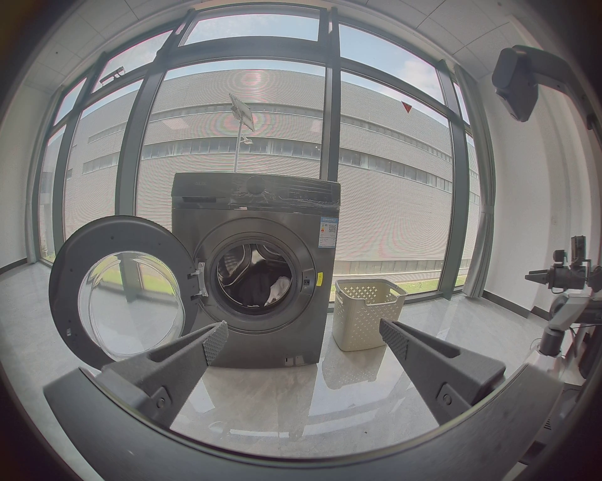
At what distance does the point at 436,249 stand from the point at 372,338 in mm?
1228

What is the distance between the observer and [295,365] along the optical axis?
66.0cm

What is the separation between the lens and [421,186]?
1.23 metres

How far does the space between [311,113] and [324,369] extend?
1606mm

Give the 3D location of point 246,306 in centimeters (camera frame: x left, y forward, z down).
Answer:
(21.4, 61.9, 27.2)

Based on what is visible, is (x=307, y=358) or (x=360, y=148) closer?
(x=307, y=358)

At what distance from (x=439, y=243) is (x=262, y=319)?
176.4cm

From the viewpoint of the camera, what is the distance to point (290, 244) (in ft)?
1.86

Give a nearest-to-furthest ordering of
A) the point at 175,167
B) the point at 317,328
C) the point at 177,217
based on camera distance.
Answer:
the point at 177,217, the point at 317,328, the point at 175,167

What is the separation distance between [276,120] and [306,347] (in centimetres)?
138.6

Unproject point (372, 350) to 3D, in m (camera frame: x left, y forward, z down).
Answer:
(-0.416, 0.781, 0.638)

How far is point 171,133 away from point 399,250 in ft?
6.79

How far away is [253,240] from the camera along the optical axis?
54.2 centimetres

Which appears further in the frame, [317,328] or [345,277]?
[345,277]

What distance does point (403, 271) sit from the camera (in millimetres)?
1314

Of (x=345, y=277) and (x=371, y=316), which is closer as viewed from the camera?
(x=371, y=316)

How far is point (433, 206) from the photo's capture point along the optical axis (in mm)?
1278

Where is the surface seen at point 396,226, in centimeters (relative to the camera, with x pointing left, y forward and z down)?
(-80.3, 123.2, -11.2)

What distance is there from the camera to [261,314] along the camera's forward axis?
0.60 metres

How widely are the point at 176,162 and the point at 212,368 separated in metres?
1.31

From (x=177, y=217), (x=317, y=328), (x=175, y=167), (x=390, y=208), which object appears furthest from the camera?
(x=390, y=208)

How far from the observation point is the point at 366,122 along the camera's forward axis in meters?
1.06

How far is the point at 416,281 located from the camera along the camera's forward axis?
1.36 metres
